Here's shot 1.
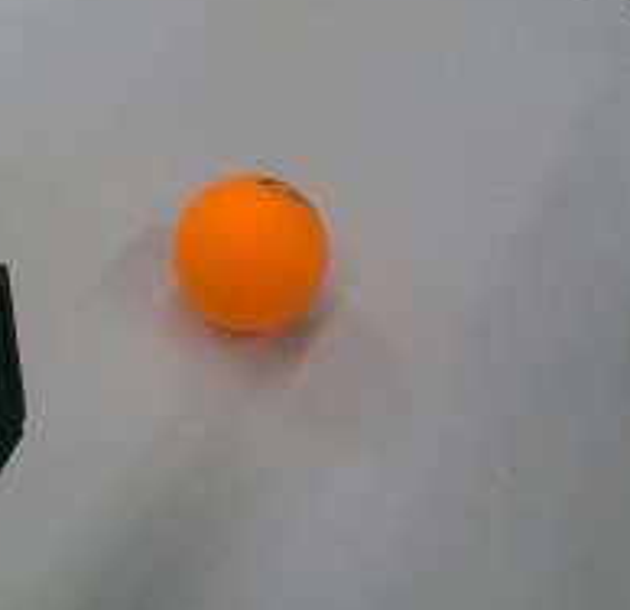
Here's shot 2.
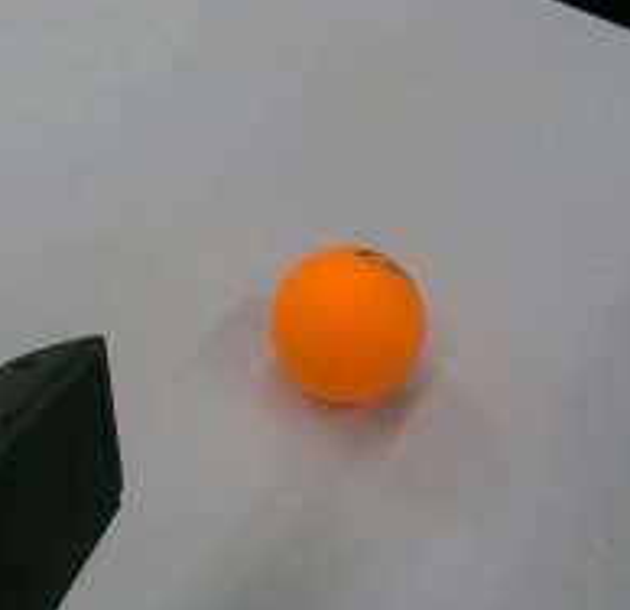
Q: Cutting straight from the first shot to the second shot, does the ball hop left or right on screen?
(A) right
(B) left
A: A
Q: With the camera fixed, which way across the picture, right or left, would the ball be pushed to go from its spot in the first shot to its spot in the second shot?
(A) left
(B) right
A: B
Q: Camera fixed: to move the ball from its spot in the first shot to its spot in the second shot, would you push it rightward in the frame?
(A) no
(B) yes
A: B
